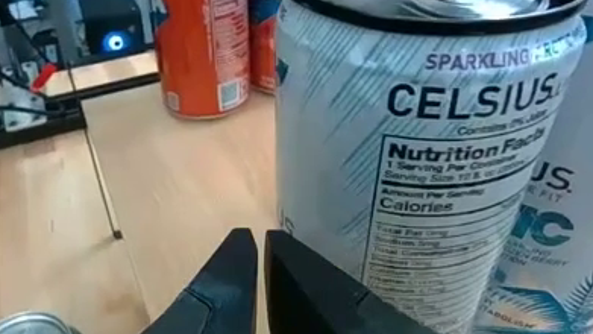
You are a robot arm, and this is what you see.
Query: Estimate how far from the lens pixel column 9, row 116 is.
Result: I'd estimate 57.5 cm.
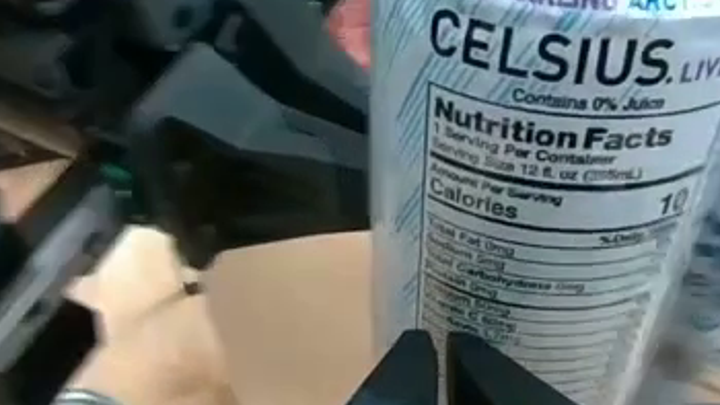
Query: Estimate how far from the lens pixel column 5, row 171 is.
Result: I'd estimate 58.4 cm.
